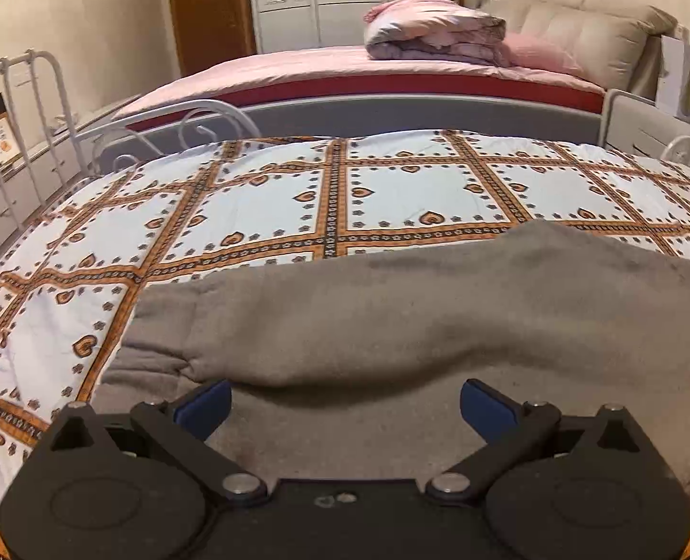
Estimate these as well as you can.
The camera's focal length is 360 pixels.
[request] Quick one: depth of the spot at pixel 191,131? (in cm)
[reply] 61.6 centimeters.
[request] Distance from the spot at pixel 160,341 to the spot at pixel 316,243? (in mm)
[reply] 175 millimeters.
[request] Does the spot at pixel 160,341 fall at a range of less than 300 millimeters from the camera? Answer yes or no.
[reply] Yes.
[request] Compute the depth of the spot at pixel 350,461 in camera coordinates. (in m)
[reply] 0.157 meters.
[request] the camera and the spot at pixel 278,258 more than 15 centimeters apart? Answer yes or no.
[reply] Yes.
